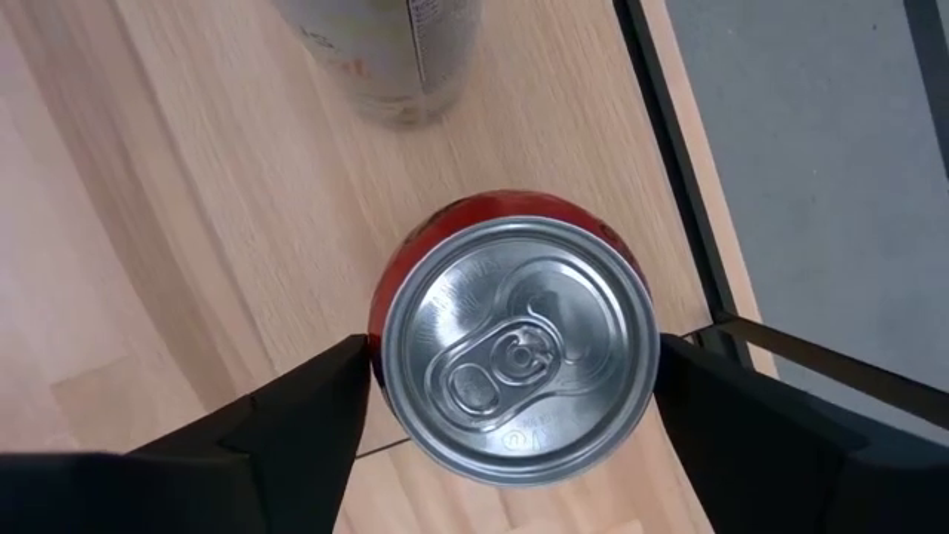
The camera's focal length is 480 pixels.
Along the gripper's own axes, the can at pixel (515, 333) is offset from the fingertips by 0.2 centimetres to the left, 1.1 centimetres up and 1.1 centimetres back.
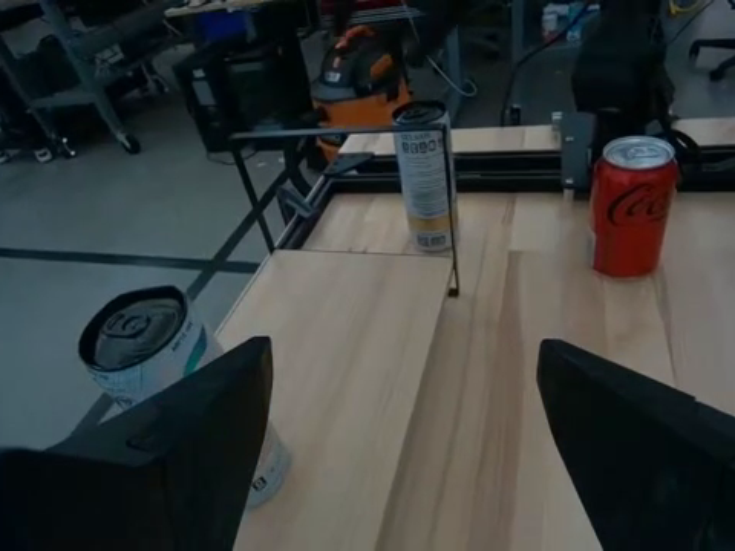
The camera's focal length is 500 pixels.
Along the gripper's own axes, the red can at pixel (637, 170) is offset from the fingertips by 20.4 centimetres to the right, 0.3 centimetres up and 31.3 centimetres forward.
